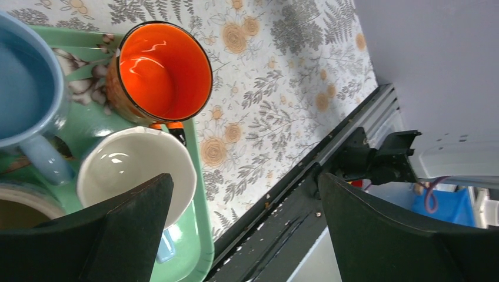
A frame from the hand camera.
With the blue mug near (35, 101) as the reference, the orange mug near (158, 77) lies to the right in the picture.
The gripper backs away from the green tray near (83, 49) by moving to the right.
Vertical direction in the photo, the blue handle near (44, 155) to the green tray near (83, 49): up.
Relative to the blue handle, the orange mug near (158, 77) in camera depth is farther.
The blue handle is the target; the vertical direction the blue mug near (35, 101) needs to travel in the image is down.
